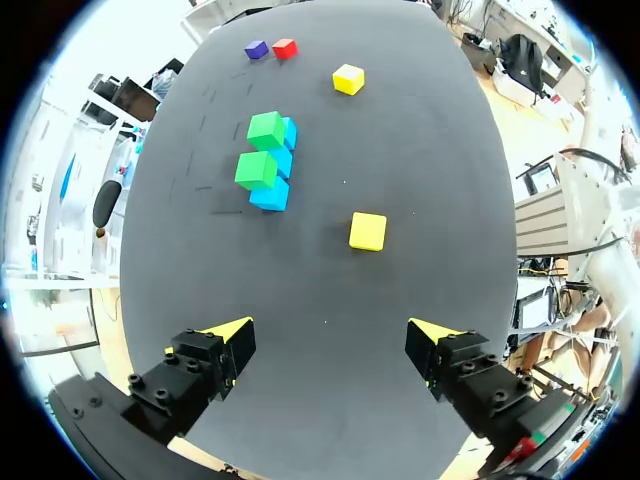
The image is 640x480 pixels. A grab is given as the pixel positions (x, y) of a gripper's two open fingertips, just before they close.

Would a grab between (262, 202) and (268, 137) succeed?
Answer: No

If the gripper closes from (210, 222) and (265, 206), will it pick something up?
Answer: No

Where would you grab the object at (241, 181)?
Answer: [[246, 152], [297, 149]]

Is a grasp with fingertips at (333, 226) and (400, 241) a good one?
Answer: Yes

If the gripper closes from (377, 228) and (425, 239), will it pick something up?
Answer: No

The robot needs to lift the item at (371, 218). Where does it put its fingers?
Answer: [[341, 230], [392, 238]]

